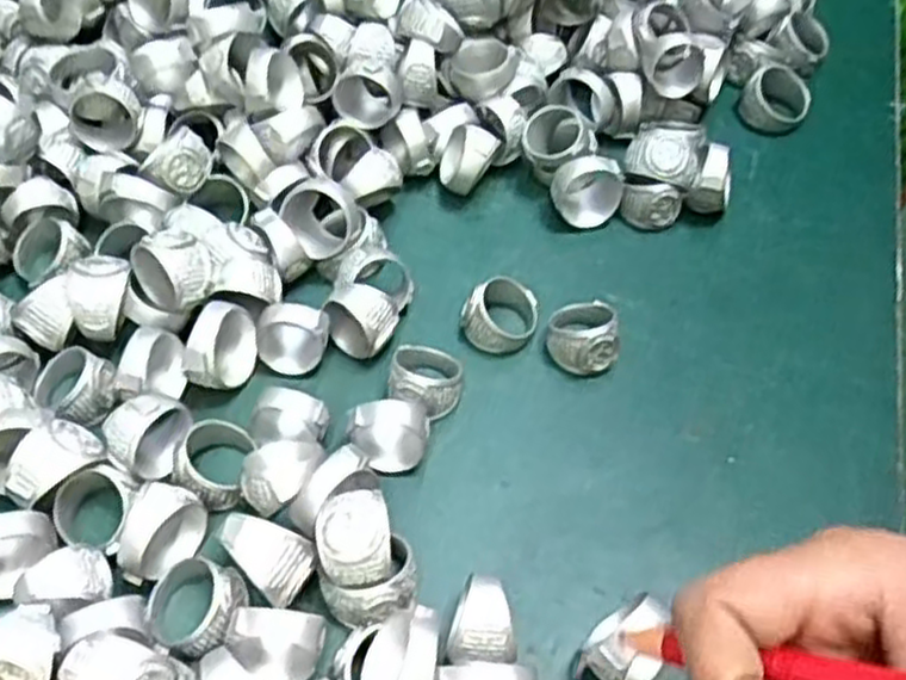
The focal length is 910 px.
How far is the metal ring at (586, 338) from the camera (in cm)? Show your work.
Edges: (582, 302), (582, 376)
Physical size ~ 2.5 cm
Apparent size = 376 - 302 = 74 px
Distance = focal length * physical size / apparent size = 910 * 2.5 / 74 = 30.7 cm
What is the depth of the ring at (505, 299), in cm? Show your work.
Edges: (498, 275), (498, 355)
Physical size ~ 2.7 cm
Apparent size = 355 - 275 = 80 px
Distance = focal length * physical size / apparent size = 910 * 2.7 / 80 = 30.7 cm
